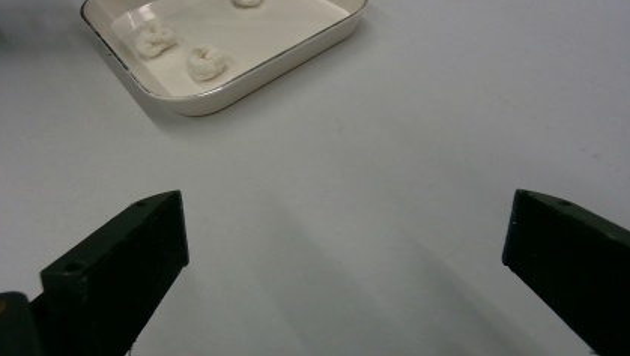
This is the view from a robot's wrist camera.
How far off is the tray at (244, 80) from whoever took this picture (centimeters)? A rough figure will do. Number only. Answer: 16
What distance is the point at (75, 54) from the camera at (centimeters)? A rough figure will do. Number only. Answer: 21
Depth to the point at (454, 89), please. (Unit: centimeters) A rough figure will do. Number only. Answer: 18
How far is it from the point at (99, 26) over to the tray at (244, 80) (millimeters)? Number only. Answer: 129
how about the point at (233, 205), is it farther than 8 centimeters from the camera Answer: yep
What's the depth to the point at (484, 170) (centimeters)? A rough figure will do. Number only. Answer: 15
